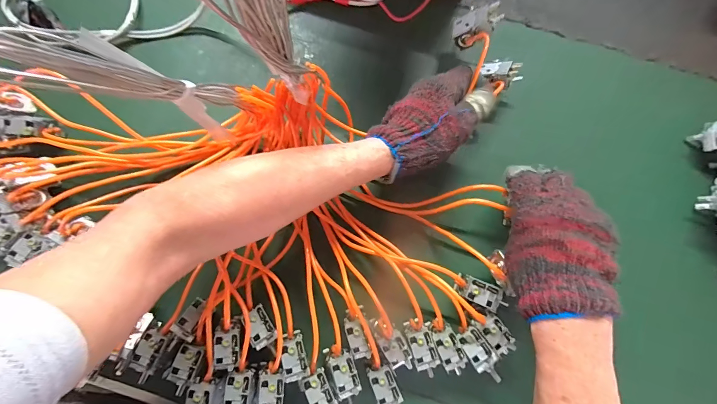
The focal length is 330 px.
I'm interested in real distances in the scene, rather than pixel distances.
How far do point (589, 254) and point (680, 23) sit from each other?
0.430 m

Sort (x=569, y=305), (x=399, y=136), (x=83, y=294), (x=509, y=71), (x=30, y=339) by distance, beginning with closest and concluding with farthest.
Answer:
(x=30, y=339)
(x=83, y=294)
(x=569, y=305)
(x=399, y=136)
(x=509, y=71)

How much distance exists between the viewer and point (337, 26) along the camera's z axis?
1.524ft

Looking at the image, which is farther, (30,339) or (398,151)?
(398,151)

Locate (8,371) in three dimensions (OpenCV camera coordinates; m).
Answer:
(-0.160, 0.077, 0.149)

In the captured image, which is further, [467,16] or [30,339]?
[467,16]

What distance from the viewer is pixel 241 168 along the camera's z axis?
10.58 inches

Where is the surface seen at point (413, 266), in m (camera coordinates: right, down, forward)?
(0.058, 0.068, 0.345)

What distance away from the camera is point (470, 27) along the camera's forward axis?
38.8cm

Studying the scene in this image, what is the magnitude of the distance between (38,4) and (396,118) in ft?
1.663

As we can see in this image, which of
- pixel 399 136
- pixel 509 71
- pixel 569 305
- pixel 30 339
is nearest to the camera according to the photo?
pixel 30 339

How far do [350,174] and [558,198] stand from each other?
196 mm

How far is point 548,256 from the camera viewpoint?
0.937ft

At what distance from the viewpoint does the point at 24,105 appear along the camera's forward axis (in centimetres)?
39.3

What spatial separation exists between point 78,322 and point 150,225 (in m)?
0.071

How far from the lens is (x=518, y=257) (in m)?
0.303

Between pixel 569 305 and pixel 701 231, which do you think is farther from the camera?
pixel 701 231

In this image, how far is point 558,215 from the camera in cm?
29.0

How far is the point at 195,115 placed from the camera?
0.879 feet

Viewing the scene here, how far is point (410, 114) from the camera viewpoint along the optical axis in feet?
1.089

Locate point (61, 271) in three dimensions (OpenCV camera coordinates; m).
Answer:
(-0.173, 0.040, 0.189)

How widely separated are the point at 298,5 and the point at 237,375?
0.468m

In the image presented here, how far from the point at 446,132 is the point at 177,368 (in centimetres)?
35.0
